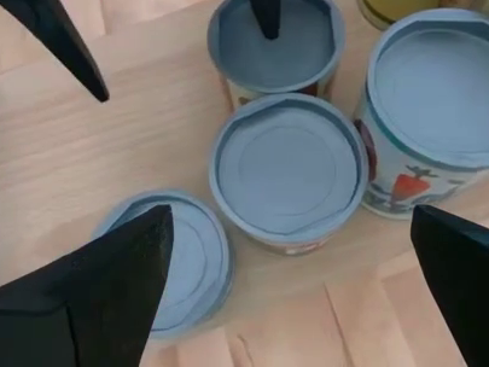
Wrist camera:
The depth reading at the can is 16.3cm.
